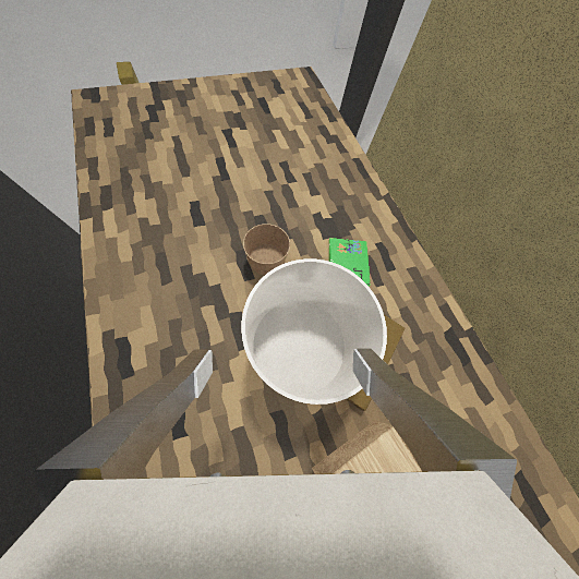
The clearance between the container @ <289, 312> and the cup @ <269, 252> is 3.9 cm.
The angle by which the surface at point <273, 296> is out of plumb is 1 deg.
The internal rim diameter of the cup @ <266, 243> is 6.0 cm.
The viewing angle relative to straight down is 22 deg.
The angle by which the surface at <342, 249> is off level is 0 deg.
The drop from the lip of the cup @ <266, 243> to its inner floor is 4.2 cm.
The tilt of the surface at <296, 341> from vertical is 90 deg.
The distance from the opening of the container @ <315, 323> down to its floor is 11.4 cm.
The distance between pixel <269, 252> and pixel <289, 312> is 9.7 cm.
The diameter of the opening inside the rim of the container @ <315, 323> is 12.2 cm.
